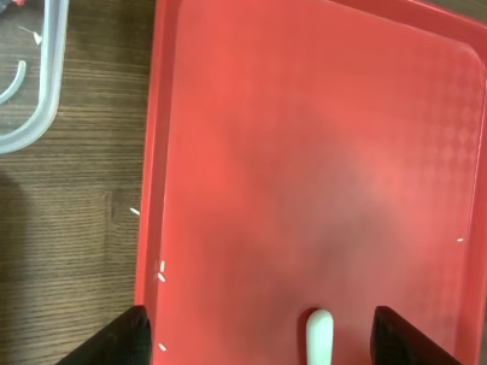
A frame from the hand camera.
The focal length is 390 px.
By how much should the gripper move forward to bring its tips level with the red tray at <329, 95>? [inches]
8.1 in
In this wrist-cam shot, is the red tray at <329, 95> on the left or the right side of the fingers?
right
